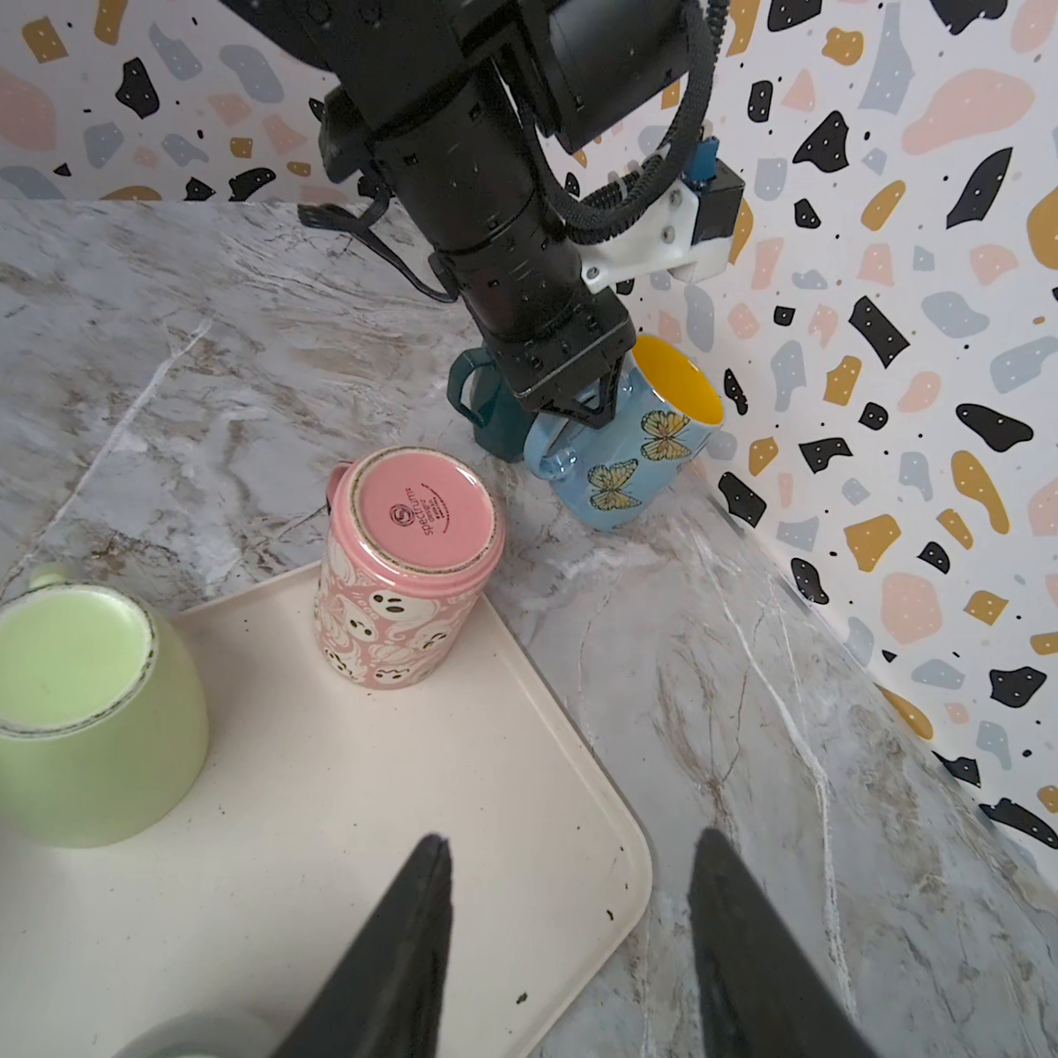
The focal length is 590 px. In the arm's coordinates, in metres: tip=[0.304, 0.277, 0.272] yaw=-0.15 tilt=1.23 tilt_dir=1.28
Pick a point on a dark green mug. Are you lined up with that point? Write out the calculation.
Dark green mug: at (501, 420)
Spot straight below the gripper: (359, 1018)
Offset right in the image ≈ 0.024 m
Offset up in the image ≈ 0.347 m
Image right, in the arm's axes = (cos(yaw), sin(yaw)) = (cos(-0.15), sin(-0.15)) = (0.989, -0.149)
Image up, in the arm's axes = (-sin(yaw), cos(yaw)) = (0.149, 0.989)
Move = offset right × image right + offset up × image up = 0.024 × (0.989, -0.149) + 0.347 × (0.149, 0.989) = (0.075, 0.340) m
Target = tip + move = (0.304, 0.277) + (0.075, 0.340) = (0.379, 0.617) m
Distance to move = √(0.075² + 0.340²) = 0.348 m
Lined up (within 0.02 m)? 0.348 ≥ 0.02, so no
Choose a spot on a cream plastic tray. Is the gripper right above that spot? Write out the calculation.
Cream plastic tray: at (31, 949)
Spot straight below the gripper: (359, 1018)
Offset right in the image ≈ -0.135 m
Offset up in the image ≈ 0.018 m
Image right, in the arm's axes = (cos(yaw), sin(yaw)) = (cos(-0.15), sin(-0.15)) = (0.989, -0.149)
Image up, in the arm's axes = (-sin(yaw), cos(yaw)) = (0.149, 0.989)
Move = offset right × image right + offset up × image up = -0.135 × (0.989, -0.149) + 0.018 × (0.149, 0.989) = (-0.131, 0.038) m
Target = tip + move = (0.304, 0.277) + (-0.131, 0.038) = (0.173, 0.315) m
Distance to move = √((-0.131)² + 0.038²) = 0.136 m
Lined up (within 0.02 m)? 0.136 ≥ 0.02, so no
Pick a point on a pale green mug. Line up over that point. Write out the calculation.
Pale green mug: at (78, 696)
Spot straight below the gripper: (359, 1018)
Offset right in the image ≈ -0.128 m
Offset up in the image ≈ 0.075 m
Image right, in the arm's axes = (cos(yaw), sin(yaw)) = (cos(-0.15), sin(-0.15)) = (0.989, -0.149)
Image up, in the arm's axes = (-sin(yaw), cos(yaw)) = (0.149, 0.989)
Move = offset right × image right + offset up × image up = -0.128 × (0.989, -0.149) + 0.075 × (0.149, 0.989) = (-0.115, 0.093) m
Target = tip + move = (0.304, 0.277) + (-0.115, 0.093) = (0.189, 0.370) m
Distance to move = √((-0.115)² + 0.093²) = 0.148 m
Already lined up (within 0.02 m)? 0.148 ≥ 0.02, so no
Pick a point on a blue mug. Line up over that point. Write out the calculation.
Blue mug: at (607, 468)
Spot straight below the gripper: (359, 1018)
Offset right in the image ≈ 0.089 m
Offset up in the image ≈ 0.271 m
Image right, in the arm's axes = (cos(yaw), sin(yaw)) = (cos(-0.15), sin(-0.15)) = (0.989, -0.149)
Image up, in the arm's axes = (-sin(yaw), cos(yaw)) = (0.149, 0.989)
Move = offset right × image right + offset up × image up = 0.089 × (0.989, -0.149) + 0.271 × (0.149, 0.989) = (0.128, 0.255) m
Target = tip + move = (0.304, 0.277) + (0.128, 0.255) = (0.432, 0.532) m
Distance to move = √(0.128² + 0.255²) = 0.285 m
Already lined up (within 0.02 m)? 0.285 ≥ 0.02, so no
